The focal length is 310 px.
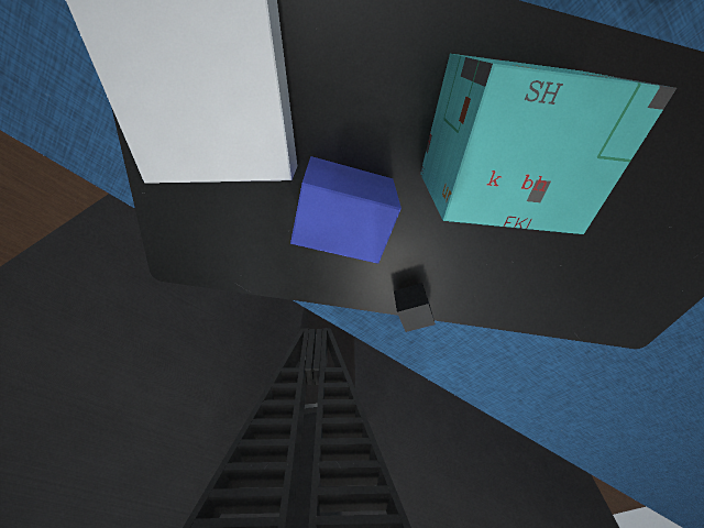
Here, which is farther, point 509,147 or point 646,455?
point 646,455

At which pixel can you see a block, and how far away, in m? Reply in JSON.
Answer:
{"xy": [345, 210], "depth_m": 0.186}

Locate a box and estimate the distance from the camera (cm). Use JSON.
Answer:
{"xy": [532, 142], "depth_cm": 14.2}

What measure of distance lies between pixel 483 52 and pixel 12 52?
0.268 meters

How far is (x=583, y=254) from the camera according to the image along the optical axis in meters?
0.263

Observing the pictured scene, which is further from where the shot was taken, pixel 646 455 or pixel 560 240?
pixel 646 455

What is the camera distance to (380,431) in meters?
0.684

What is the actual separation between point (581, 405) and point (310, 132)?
0.464 metres

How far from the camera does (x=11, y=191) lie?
1110 millimetres

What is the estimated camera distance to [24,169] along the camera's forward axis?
1.063 metres

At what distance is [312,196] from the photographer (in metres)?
0.180

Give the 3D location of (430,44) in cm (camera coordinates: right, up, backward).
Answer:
(4.4, 12.4, -17.7)

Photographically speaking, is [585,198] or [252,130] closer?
[585,198]

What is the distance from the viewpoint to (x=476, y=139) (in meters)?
0.141

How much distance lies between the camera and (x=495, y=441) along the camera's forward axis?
39.19 inches

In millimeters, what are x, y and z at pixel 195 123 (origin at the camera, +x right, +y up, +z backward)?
(-88, 79, -176)

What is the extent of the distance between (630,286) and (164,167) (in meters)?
0.386

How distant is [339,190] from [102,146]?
0.166 metres

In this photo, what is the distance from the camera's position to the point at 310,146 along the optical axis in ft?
0.691
